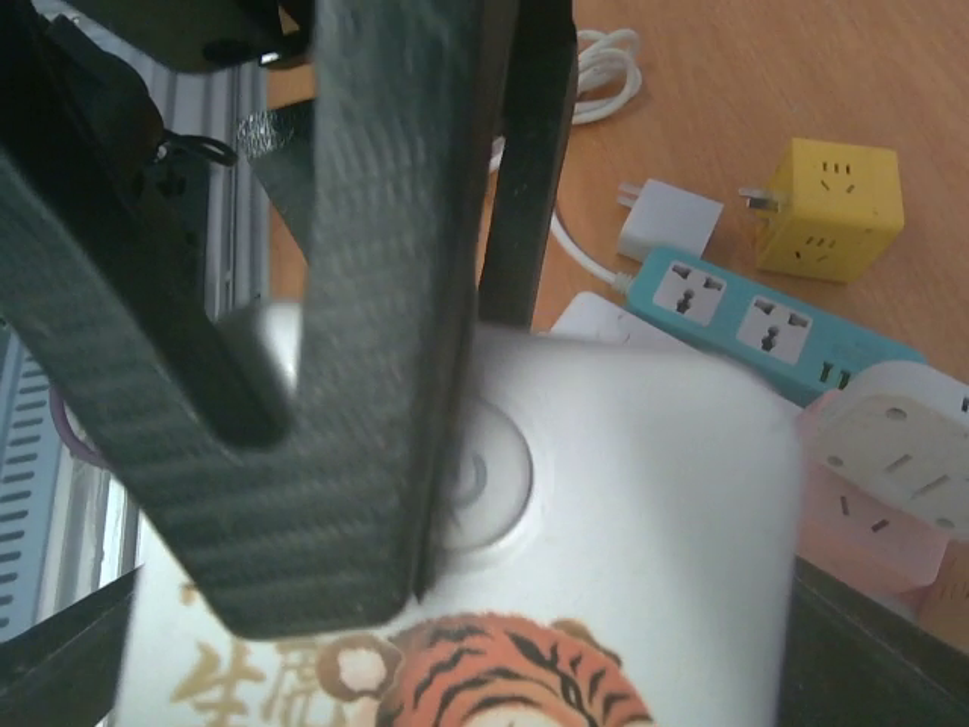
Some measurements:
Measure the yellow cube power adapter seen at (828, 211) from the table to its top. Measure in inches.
It stands 2.3 in high.

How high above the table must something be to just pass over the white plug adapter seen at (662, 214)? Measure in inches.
It reaches 1.1 in.

